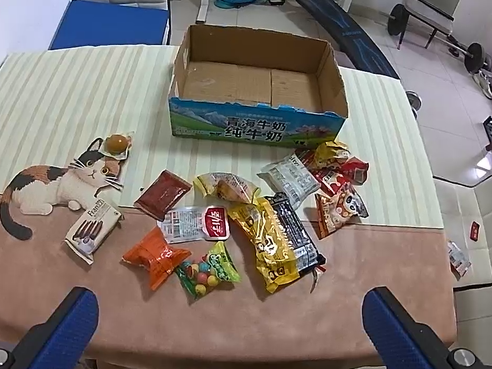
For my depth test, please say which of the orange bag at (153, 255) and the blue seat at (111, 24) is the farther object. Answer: The blue seat.
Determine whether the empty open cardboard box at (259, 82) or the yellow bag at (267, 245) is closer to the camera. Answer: The yellow bag.
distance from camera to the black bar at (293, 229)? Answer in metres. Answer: 0.552 m.
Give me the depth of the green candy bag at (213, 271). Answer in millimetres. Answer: 505 mm.
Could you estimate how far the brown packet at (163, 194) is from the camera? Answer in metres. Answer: 0.587 m.
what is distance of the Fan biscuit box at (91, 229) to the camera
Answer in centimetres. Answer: 52.0 cm.
